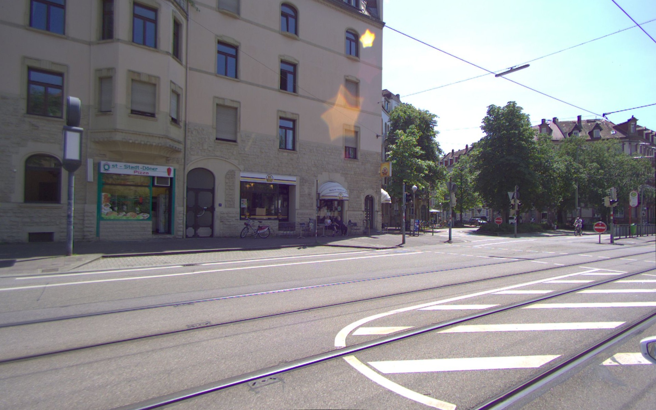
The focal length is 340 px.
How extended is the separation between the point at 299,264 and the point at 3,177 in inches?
513

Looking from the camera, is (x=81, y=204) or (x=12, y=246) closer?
(x=12, y=246)

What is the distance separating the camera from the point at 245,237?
54.7 feet

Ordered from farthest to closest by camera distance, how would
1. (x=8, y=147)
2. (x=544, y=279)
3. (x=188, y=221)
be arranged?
1. (x=188, y=221)
2. (x=8, y=147)
3. (x=544, y=279)

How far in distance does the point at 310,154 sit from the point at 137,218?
10494mm

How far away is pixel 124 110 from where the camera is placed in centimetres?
1486

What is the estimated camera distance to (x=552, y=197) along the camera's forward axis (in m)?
42.6

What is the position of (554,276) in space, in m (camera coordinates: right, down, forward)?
(5.36, 1.59, 8.08)

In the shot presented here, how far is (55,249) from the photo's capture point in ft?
35.9

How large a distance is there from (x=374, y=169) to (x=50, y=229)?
1886cm

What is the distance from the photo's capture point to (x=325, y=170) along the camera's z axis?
2233 centimetres

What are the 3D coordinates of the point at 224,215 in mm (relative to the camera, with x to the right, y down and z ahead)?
(-5815, 437, 18440)

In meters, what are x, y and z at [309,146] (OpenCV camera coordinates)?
(-1.37, -3.76, 21.71)

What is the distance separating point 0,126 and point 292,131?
13491mm

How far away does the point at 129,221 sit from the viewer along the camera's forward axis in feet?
51.7

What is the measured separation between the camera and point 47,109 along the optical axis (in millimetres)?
14381

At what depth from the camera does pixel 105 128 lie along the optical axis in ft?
48.2

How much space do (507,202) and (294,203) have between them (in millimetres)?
25221

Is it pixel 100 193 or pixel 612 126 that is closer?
pixel 100 193

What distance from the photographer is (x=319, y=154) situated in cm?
2214

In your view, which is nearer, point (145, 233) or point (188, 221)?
point (145, 233)

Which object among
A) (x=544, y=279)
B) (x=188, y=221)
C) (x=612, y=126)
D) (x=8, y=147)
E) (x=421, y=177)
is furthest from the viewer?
(x=612, y=126)

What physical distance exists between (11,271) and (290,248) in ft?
29.5
